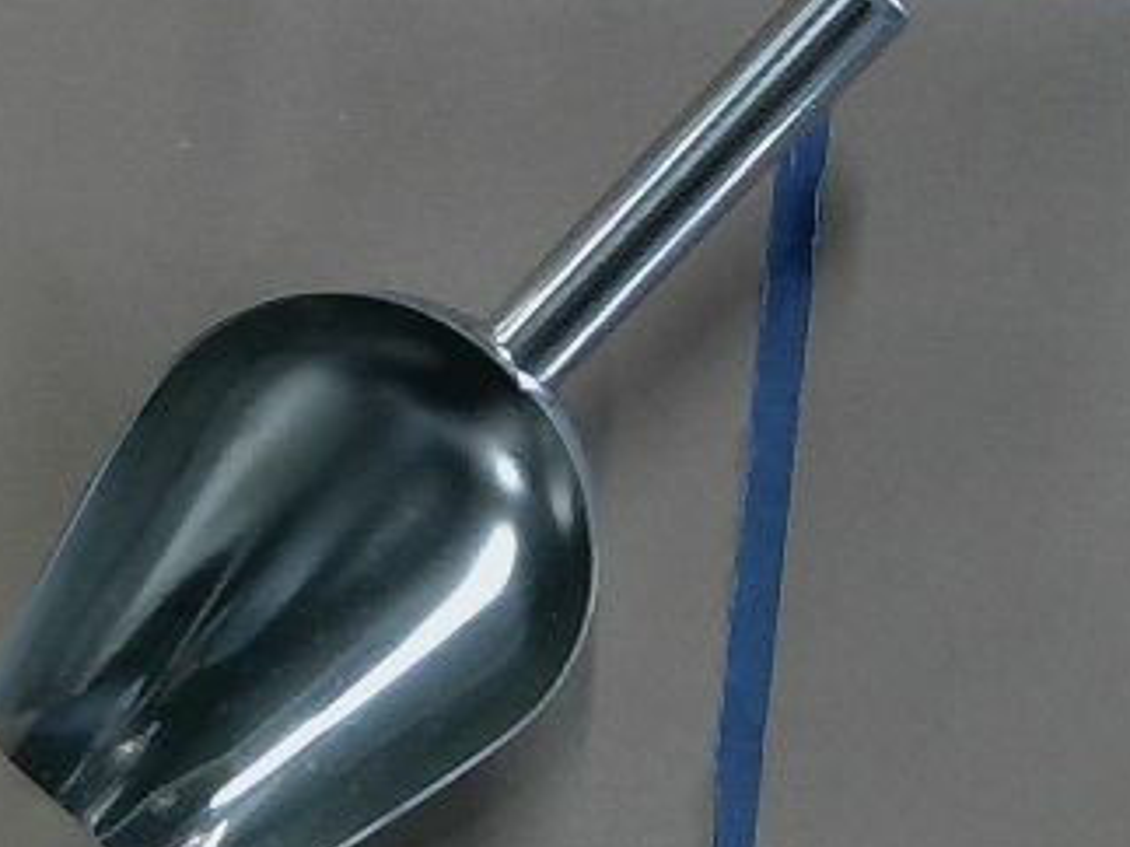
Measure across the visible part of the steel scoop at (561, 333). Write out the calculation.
Actual size ≈ 23.3 cm
Edge pixels: (75, 812), (898, 3)
Apparent size = √((898 − 75)² + (812 − 3)²) = 1154 px
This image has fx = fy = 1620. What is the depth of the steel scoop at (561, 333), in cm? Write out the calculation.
Depth = focal length × actual size / apparent size = 1620 × 23.3 / 1154 = 32.7 cm
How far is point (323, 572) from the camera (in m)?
0.32
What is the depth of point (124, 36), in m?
0.35
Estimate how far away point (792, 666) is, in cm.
34.1
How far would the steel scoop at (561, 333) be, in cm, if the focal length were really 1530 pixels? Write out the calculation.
Depth = focal length × actual size / apparent size = 1530 × 23.3 / 1154 = 30.9 cm
